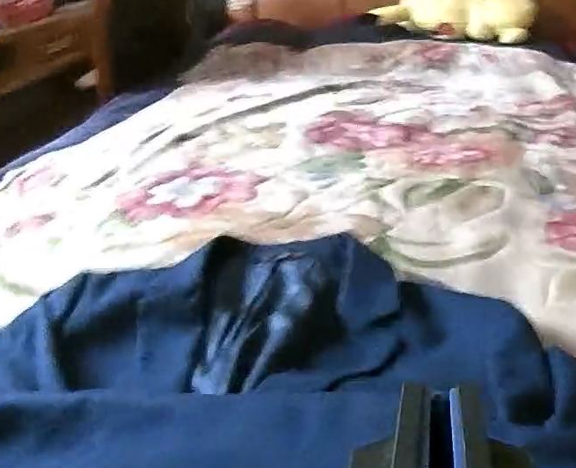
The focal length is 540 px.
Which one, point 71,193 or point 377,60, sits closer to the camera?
point 71,193

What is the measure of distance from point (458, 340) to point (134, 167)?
644 mm

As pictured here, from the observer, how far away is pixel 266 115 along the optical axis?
1.07m

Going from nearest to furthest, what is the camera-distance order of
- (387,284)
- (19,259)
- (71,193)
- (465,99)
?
(387,284), (19,259), (71,193), (465,99)

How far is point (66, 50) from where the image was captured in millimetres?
1704

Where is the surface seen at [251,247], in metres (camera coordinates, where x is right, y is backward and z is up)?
(-0.036, -0.549, -0.013)

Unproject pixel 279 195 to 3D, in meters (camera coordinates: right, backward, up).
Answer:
(-0.012, -0.723, 0.049)

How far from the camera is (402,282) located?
474 mm

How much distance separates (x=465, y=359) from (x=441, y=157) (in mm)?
487

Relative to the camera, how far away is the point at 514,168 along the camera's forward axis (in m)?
0.73

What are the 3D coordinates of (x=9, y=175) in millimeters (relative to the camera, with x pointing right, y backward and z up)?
(-518, -925, 111)

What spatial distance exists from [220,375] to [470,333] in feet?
0.62

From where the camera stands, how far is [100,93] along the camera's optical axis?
133.2 cm

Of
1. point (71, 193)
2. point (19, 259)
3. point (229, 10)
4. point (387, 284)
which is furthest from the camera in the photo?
point (229, 10)

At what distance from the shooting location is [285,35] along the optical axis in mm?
1635

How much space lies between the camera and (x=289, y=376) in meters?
0.39

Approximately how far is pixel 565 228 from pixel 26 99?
1658 mm

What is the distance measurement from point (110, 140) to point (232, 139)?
0.879 feet

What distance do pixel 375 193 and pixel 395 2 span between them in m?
1.24

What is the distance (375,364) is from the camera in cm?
38.7

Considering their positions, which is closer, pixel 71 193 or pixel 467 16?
pixel 71 193

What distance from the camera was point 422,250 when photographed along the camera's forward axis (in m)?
0.56

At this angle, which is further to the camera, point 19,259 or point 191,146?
point 191,146
